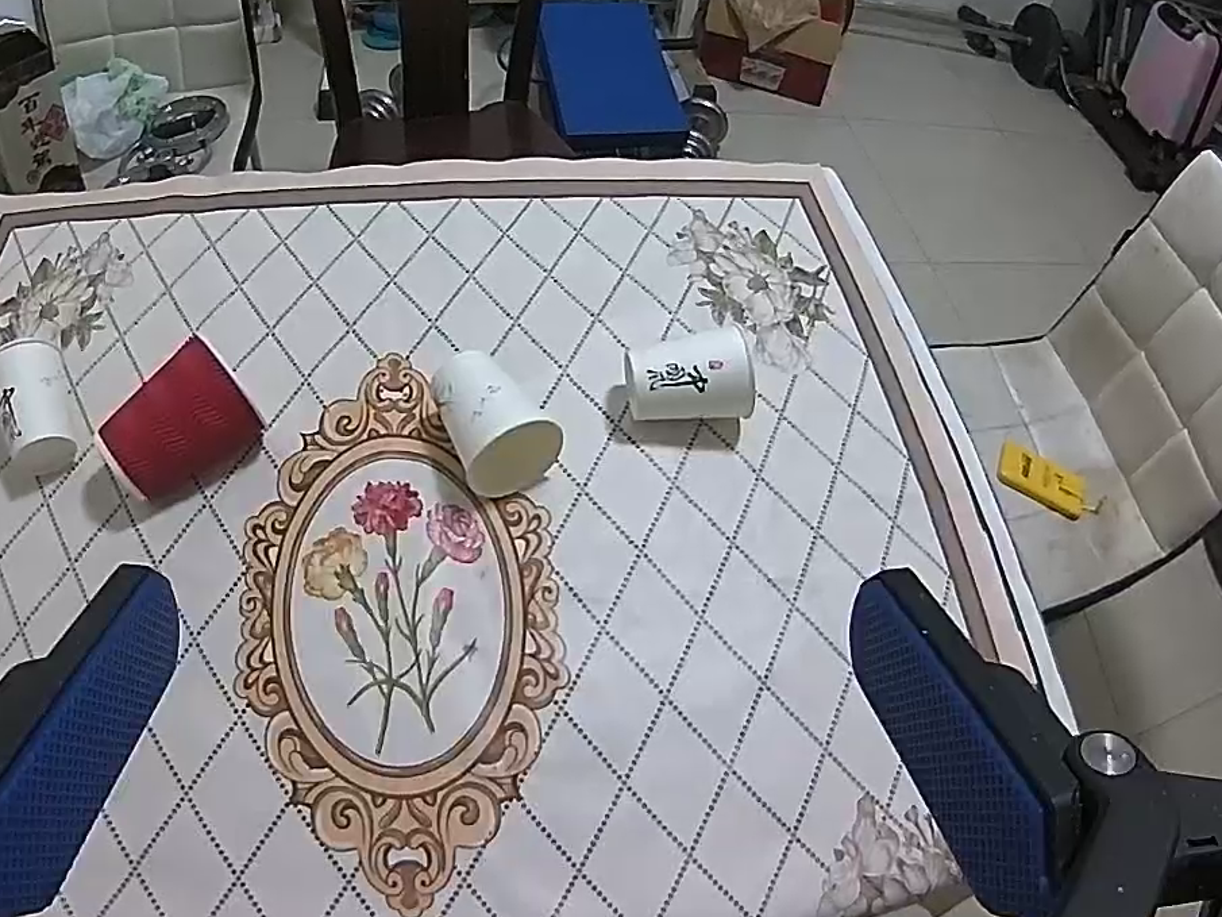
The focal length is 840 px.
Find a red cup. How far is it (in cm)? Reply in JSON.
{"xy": [178, 417], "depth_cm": 53.8}
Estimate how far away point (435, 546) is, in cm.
55.9
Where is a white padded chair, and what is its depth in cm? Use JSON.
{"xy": [1195, 368], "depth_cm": 82.8}
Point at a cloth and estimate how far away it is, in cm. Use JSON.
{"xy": [655, 638], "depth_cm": 52.2}
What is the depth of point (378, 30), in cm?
230.8
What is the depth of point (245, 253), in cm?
73.0
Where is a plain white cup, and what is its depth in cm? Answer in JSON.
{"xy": [496, 422], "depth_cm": 54.9}
